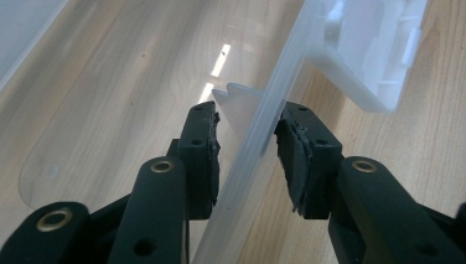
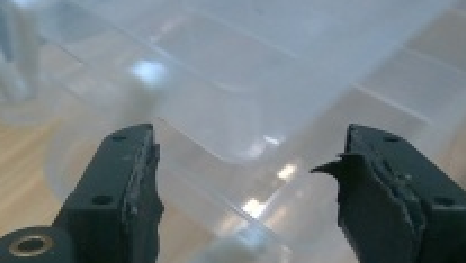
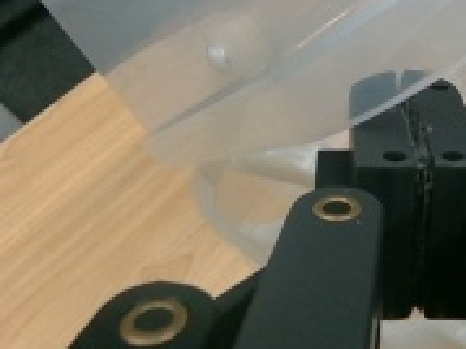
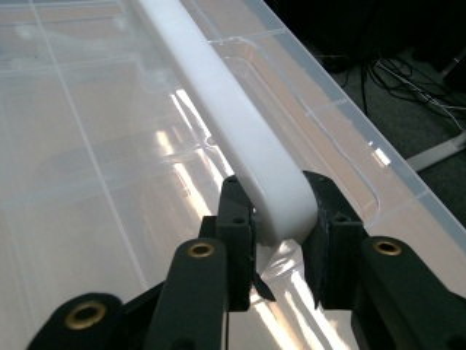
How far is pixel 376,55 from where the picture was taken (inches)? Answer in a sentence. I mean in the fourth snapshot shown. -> Measured from the camera, pixel 376,55 is 64.4 inches away.
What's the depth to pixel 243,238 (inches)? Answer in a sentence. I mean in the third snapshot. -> Pixel 243,238 is at a depth of 12.4 inches.
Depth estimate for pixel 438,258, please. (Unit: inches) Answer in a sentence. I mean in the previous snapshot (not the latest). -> The range from the camera to pixel 438,258 is 3.4 inches.
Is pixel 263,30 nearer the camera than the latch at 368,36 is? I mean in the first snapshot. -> no
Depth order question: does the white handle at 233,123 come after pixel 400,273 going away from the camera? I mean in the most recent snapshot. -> yes
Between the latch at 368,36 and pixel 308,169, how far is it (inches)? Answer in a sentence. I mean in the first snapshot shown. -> The 3D distance between pixel 308,169 and the latch at 368,36 comes to 3.0 inches.
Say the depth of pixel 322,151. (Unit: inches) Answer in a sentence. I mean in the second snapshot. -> Along the camera's viewing axis, pixel 322,151 is 13.3 inches out.
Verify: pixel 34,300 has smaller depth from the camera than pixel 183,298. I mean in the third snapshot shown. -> no
